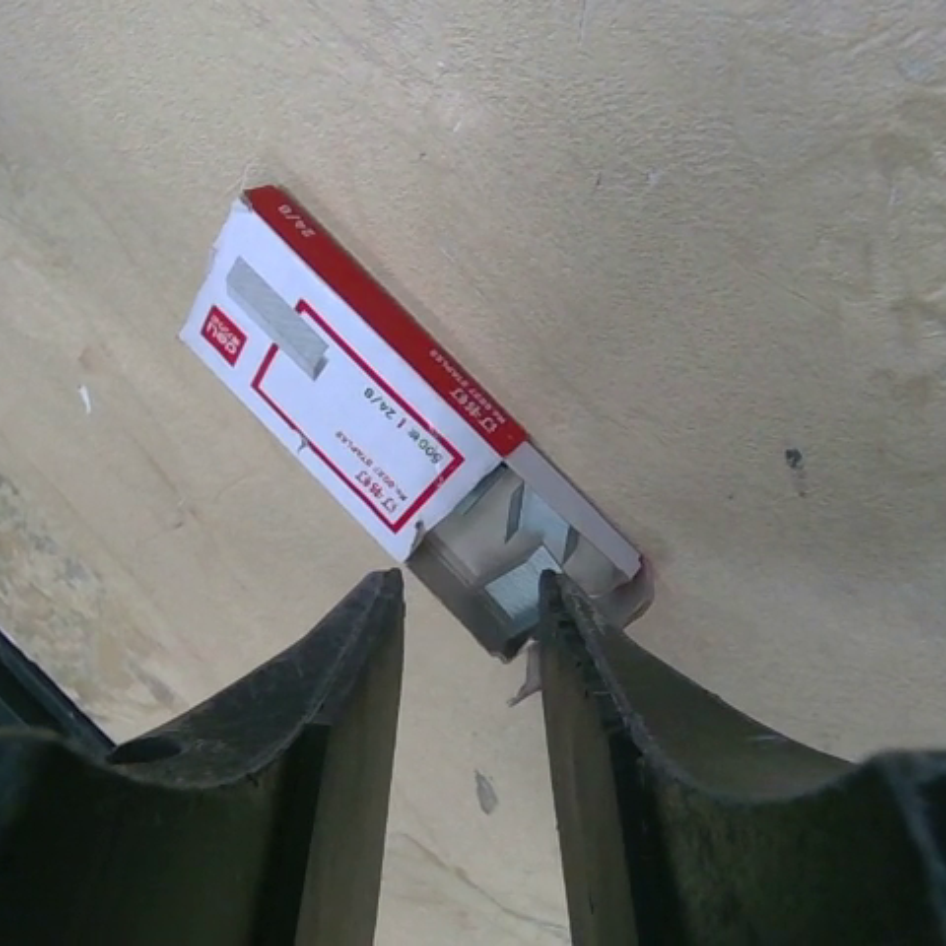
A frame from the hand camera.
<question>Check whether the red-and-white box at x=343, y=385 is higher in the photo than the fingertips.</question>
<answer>Yes.</answer>
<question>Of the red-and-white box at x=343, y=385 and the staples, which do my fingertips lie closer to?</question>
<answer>The staples.</answer>
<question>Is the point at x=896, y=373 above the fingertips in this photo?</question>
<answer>Yes.</answer>
